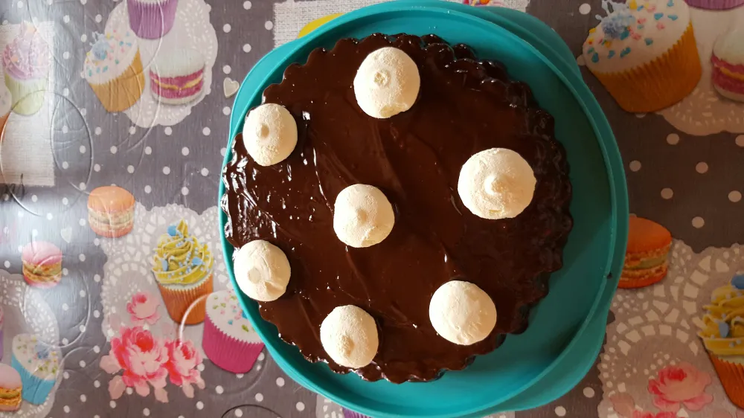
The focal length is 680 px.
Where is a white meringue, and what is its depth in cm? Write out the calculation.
Location: (496, 184)
Endpoints: (457, 186), (536, 182)
Size in the image = sqrt((536 - 457)^2 + (186 - 182)^2) = 79 px
True size ≈ 5.4 cm
Distance from the camera = focal length * true size / size in the image = 680 * 5.4 / 79 = 46.5 cm
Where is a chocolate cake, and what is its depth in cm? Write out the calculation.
Location: (414, 198)
Endpoints: (236, 245), (560, 144)
Size in the image = sqrt((560 - 236)^2 + (245 - 144)^2) = 339 px
True size ≈ 25.4 cm
Distance from the camera = focal length * true size / size in the image = 680 * 25.4 / 339 = 50.9 cm
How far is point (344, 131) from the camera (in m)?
0.510
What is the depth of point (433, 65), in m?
0.498
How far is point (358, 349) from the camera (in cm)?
50.3
